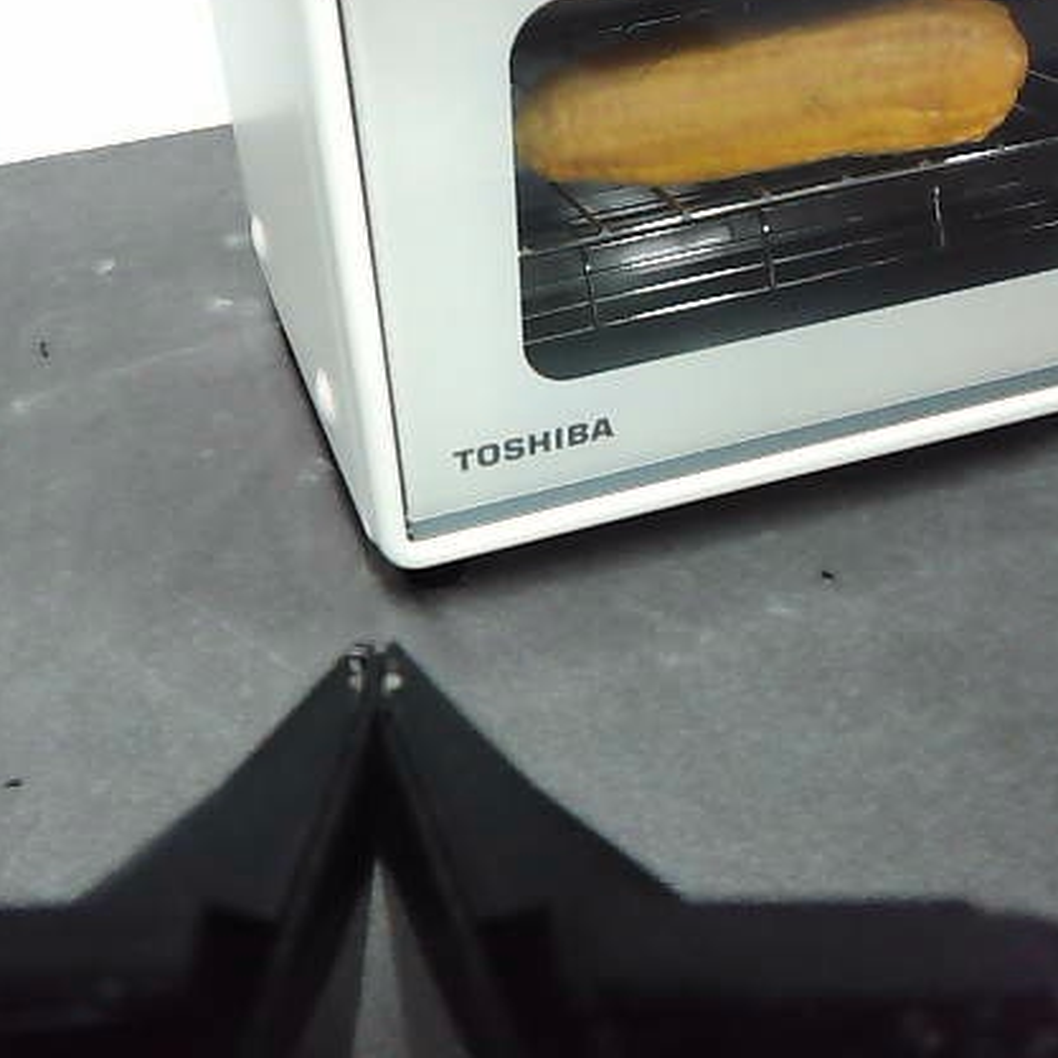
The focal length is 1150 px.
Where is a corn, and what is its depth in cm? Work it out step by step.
Pixel: (922, 69)
Opposite edges: (762, 34), (782, 167)
Size in pixels = sqrt((782 - 762)**2 + (167 - 34)**2) = 134 px
Actual size ~ 3.2 cm
Depth = focal length * actual size / size in pixels = 1150 * 3.2 / 134 = 27.5 cm
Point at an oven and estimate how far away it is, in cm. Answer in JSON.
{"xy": [544, 346], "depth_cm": 27.6}
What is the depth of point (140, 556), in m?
0.348
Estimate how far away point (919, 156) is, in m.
0.288
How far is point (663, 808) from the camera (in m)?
0.251
